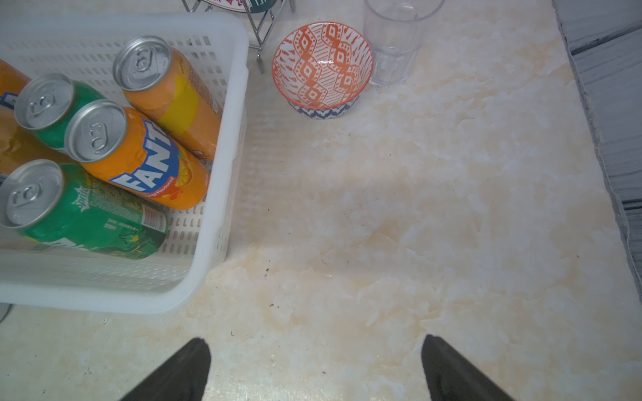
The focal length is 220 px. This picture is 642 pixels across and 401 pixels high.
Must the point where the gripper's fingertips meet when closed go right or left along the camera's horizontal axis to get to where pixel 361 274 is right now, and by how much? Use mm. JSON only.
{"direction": "right", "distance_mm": 49}

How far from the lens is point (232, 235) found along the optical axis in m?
0.27

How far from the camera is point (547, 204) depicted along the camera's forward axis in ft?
0.82

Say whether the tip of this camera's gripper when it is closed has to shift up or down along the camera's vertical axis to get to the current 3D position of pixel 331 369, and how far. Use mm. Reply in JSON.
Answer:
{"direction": "down", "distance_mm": 101}

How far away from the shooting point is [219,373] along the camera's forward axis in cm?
23.7

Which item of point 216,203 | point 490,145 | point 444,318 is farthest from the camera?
point 490,145

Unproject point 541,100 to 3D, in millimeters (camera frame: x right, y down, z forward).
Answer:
(280, -128, 280)

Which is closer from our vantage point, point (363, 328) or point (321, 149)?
point (363, 328)

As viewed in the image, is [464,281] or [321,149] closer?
[464,281]

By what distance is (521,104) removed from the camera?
0.28m

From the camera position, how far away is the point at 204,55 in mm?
247

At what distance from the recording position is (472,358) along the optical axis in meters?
0.22

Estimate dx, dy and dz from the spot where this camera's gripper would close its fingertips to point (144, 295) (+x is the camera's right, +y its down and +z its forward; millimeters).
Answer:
(-124, 6, 65)

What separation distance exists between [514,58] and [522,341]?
0.32 metres

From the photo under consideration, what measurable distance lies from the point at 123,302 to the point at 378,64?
331mm

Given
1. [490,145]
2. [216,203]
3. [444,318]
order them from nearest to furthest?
1. [216,203]
2. [444,318]
3. [490,145]

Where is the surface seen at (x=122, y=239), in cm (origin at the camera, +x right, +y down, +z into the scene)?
(-18.7, 2.6, 21.5)

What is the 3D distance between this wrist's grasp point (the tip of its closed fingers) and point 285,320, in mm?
165

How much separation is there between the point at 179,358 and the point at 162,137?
188 mm

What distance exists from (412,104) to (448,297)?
0.731 feet

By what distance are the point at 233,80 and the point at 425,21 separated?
19.6 cm

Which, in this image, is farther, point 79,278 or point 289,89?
point 289,89

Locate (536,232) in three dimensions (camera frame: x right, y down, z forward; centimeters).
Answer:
(23.9, 2.3, 24.4)

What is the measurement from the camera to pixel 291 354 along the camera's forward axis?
236mm

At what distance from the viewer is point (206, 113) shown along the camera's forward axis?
0.767 ft

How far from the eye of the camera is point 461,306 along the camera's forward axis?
23.3cm

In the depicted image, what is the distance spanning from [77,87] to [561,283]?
489 millimetres
